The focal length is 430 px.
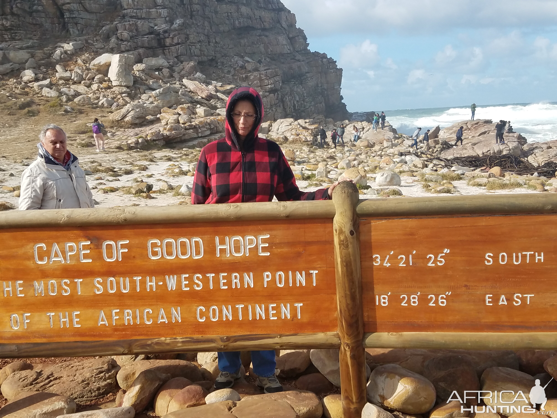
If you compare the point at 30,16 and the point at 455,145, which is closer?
the point at 455,145

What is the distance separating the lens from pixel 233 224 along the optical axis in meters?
2.37

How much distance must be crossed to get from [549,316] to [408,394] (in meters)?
0.97

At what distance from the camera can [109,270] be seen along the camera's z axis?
95.1 inches

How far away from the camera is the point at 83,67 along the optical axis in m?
38.1

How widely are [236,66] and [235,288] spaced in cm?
6435

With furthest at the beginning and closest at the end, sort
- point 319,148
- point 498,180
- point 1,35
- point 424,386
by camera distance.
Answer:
1. point 1,35
2. point 319,148
3. point 498,180
4. point 424,386

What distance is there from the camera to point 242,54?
70938 mm

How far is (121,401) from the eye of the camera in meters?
2.99

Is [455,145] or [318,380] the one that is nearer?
[318,380]

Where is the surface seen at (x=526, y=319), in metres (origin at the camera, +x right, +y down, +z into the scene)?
(1.35, 0.60, 2.33)

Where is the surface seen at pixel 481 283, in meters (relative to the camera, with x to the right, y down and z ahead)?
(1.10, 0.40, 2.31)

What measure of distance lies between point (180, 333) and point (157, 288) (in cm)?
30

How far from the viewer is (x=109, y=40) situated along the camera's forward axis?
162 feet

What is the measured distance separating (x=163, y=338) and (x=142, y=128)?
82.7ft

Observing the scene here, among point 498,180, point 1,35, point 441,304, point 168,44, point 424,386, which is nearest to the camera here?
point 441,304

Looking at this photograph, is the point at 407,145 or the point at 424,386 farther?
the point at 407,145

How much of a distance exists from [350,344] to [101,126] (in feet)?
74.2

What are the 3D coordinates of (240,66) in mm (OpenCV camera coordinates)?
(-5597, -21104, 63594)

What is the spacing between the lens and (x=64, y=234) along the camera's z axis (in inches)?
94.4

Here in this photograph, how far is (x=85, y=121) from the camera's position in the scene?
27.1 metres

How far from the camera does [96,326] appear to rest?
8.12 feet

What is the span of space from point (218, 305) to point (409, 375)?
1390 millimetres
